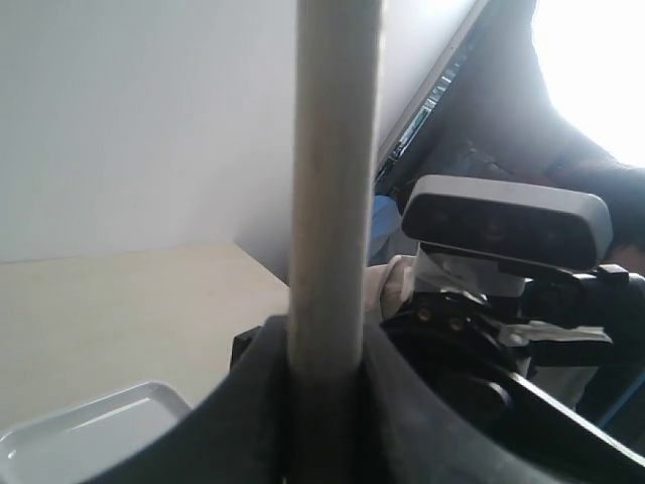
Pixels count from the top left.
1. Which one's nearer, pixel (181, 382) or the shaft located at (333, 182)?
The shaft located at (333, 182).
2. Which one's nearer, pixel (576, 40) or pixel (126, 32)?
Pixel (126, 32).
3. Which one's nearer, pixel (51, 106) or pixel (586, 260)?
Pixel (586, 260).
4. Say whether pixel (281, 268) is located less than 70 centimetres from the camera that shot this. True or false?
False.
5. Checking: how far is the shaft located at (333, 182) from pixel (51, 106)? A rough figure will do.
Around 50 centimetres.
6. Please tell me the depth of pixel (422, 71) as seen from the camera. A rough figure will do.
Around 122 centimetres.
7. Straight-line distance, pixel (281, 268) to pixel (586, 260)? A rough figure will do.
Around 116 centimetres.
